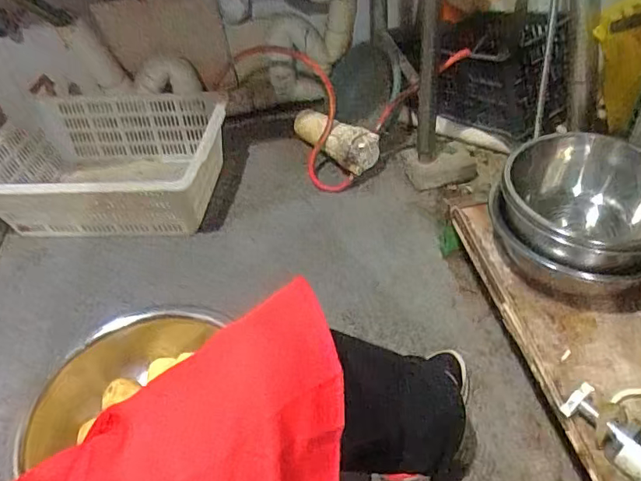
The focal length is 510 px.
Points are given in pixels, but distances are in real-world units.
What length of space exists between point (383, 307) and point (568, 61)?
730mm

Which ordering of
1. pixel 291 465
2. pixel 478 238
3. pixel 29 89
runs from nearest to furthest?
pixel 291 465 < pixel 478 238 < pixel 29 89

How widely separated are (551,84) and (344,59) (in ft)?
1.756

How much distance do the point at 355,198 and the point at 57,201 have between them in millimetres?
689

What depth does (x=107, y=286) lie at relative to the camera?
114.2 cm

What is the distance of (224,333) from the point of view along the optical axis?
43.4cm

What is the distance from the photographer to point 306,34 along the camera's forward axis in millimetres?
1488

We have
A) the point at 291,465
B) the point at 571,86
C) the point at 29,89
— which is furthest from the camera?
the point at 29,89

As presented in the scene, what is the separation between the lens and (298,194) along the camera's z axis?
130.1cm

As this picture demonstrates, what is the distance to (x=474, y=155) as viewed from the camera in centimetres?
138.4

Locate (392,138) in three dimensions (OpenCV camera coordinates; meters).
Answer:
(0.194, -0.275, 1.365)

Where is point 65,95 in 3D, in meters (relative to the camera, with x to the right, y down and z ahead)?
(-0.679, -0.388, 1.402)

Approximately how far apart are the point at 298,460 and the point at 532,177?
2.338ft

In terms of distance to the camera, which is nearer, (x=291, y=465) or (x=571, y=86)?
(x=291, y=465)

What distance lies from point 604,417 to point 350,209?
71.3cm

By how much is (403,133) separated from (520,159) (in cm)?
49.4

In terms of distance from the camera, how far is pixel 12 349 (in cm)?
104.1

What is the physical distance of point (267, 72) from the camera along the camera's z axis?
4.888 ft

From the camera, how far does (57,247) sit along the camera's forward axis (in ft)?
4.064

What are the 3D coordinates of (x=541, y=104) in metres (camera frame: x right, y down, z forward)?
(0.546, -0.335, 1.235)

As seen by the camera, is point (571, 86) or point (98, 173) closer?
point (571, 86)

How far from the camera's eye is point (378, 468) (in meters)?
0.592
